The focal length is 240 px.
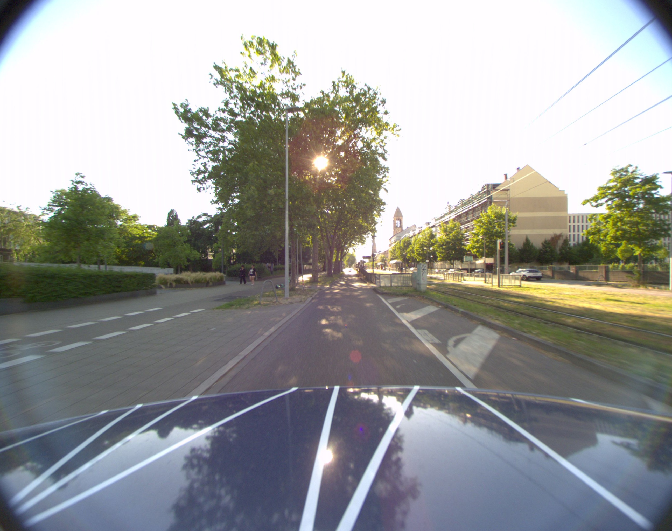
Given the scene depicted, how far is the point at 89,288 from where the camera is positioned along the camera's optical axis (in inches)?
349

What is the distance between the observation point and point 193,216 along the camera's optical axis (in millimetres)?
44457

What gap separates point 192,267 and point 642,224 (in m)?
56.5

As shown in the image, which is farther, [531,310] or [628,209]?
[628,209]

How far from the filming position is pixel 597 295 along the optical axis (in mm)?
12635

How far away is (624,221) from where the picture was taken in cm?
1863

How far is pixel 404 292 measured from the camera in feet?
41.1

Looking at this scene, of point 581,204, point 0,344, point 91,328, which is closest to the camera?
point 0,344

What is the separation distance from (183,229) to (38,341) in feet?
99.8

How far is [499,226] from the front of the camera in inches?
1525

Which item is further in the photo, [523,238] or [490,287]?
[523,238]

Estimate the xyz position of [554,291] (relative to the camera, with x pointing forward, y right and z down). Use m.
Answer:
(15.25, 14.04, 1.47)

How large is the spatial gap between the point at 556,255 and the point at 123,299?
58.1m

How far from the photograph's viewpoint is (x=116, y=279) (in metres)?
9.91

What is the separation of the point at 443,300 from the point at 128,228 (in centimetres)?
5449

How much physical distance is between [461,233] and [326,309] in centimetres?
5414

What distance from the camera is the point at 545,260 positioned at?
4298 centimetres

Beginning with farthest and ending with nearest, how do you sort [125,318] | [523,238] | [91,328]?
1. [523,238]
2. [125,318]
3. [91,328]

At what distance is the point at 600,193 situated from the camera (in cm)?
1982

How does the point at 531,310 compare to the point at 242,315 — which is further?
the point at 531,310

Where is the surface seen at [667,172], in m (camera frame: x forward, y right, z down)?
(19.06, 26.68, -7.70)

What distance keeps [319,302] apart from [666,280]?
102 feet

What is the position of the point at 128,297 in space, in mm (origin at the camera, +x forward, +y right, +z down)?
(10466, -9265, 1283)
